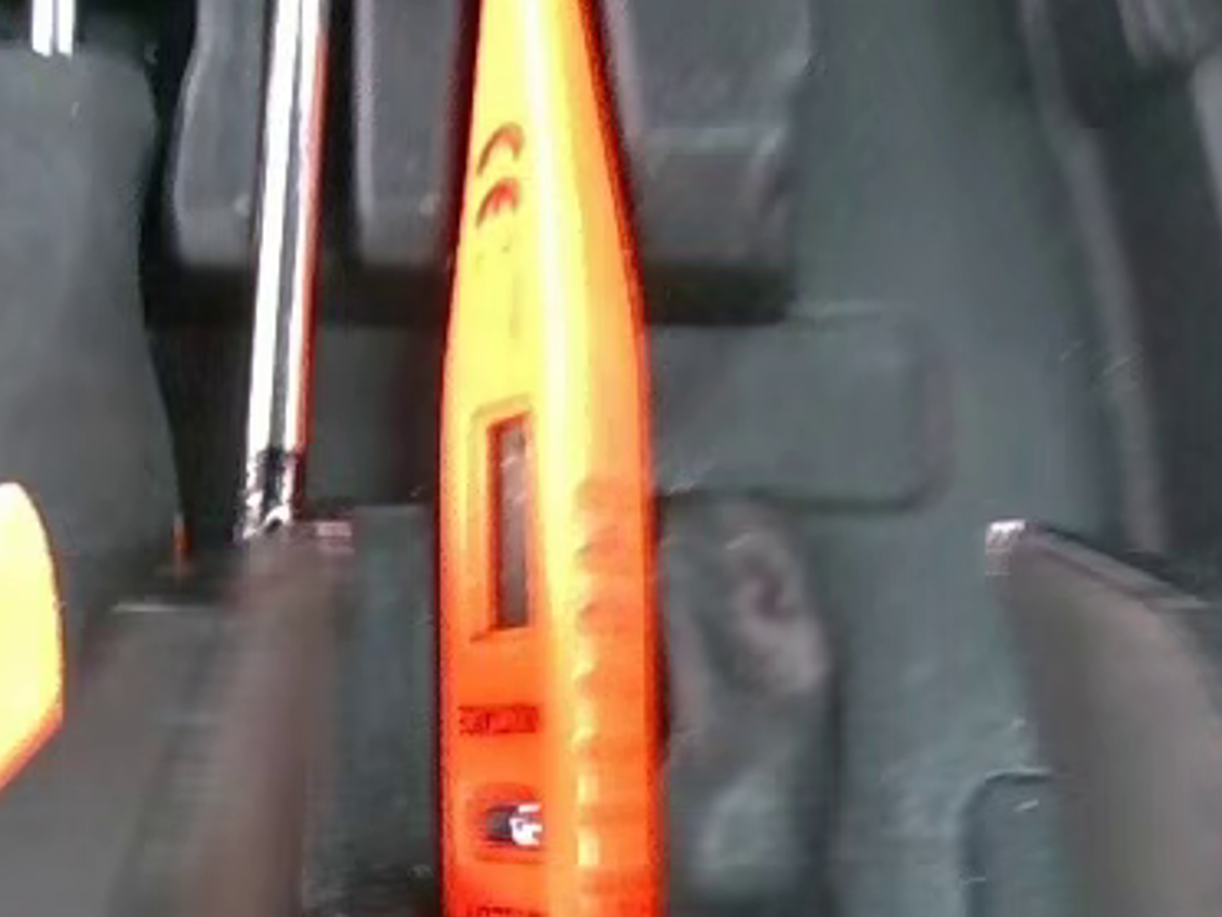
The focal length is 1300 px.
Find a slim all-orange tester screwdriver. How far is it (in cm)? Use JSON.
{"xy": [550, 527], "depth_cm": 10.0}
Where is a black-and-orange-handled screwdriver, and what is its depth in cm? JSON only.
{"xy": [24, 428], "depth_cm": 9.9}
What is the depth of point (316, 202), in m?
0.112
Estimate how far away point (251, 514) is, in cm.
10.6
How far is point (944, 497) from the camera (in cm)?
12.4
